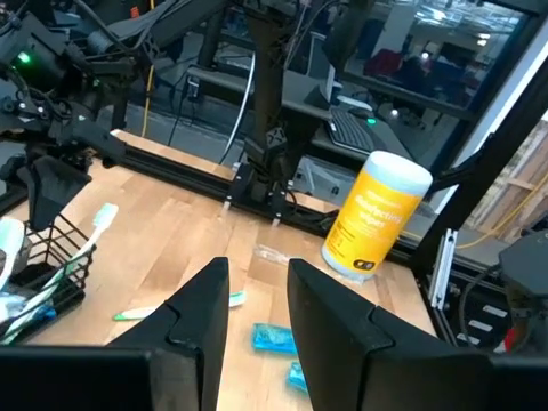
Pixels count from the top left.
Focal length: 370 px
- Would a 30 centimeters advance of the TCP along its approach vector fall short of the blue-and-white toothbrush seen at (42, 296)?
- Nope.
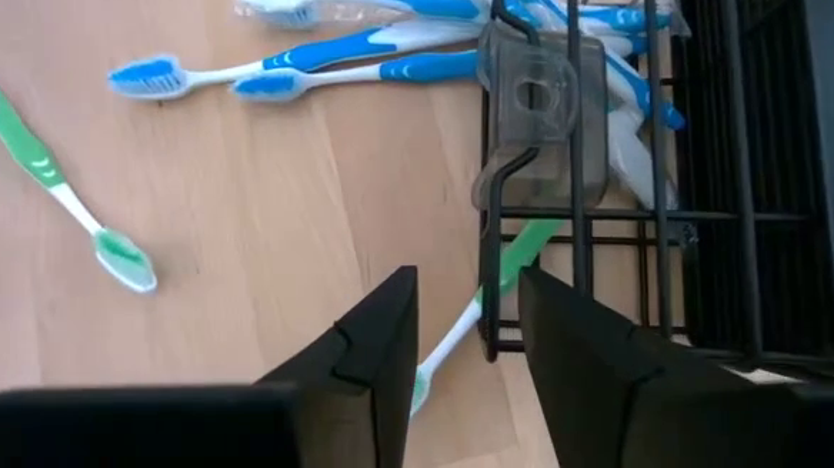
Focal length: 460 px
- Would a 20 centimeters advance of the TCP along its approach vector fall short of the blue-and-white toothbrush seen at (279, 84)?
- Nope.
